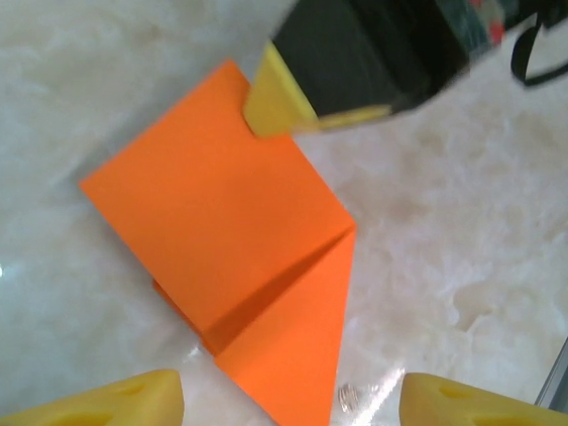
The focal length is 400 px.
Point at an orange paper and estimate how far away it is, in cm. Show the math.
Position in the image: (240, 234)
Opposite edges: (192, 327), (344, 210)
Span in the image = √((344 − 192)² + (327 − 210)²) = 192 px
Physical span ≈ 9.3 cm
Depth = focal length × physical span ÷ span in the image = 400 × 9.3 ÷ 192 = 19.4 cm
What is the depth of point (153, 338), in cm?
21.0
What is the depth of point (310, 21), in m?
0.142
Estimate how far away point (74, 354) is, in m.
0.197
